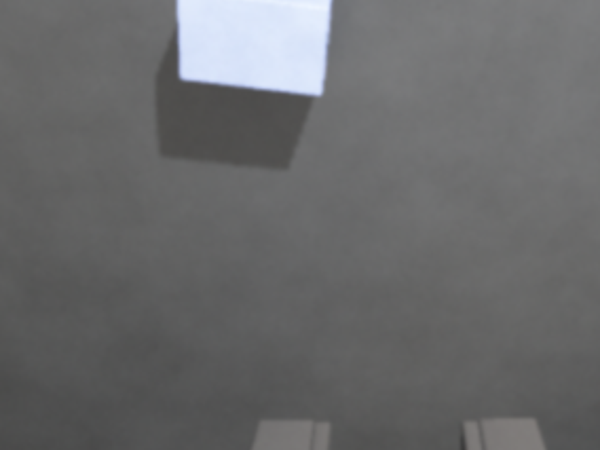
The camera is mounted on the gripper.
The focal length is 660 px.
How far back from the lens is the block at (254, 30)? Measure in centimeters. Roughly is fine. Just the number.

34

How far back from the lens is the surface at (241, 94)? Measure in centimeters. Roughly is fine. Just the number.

41

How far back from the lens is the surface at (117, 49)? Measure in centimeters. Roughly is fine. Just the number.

41

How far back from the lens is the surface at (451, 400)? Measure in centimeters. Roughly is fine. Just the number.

53

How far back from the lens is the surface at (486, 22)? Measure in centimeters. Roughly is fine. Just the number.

38

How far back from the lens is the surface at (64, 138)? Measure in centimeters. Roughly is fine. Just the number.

44

